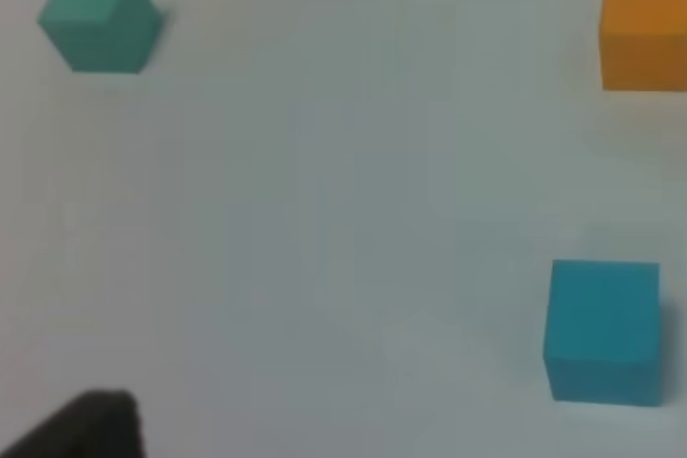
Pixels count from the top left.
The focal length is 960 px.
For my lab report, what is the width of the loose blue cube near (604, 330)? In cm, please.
Roughly 4.2 cm.
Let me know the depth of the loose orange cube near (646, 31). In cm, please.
About 43.3 cm from the camera.
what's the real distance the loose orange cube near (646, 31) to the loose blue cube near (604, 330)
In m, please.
Estimated: 0.149 m.
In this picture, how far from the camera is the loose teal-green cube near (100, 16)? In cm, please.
Approximately 51.1 cm.
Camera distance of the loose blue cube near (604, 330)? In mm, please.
Maybe 353 mm.
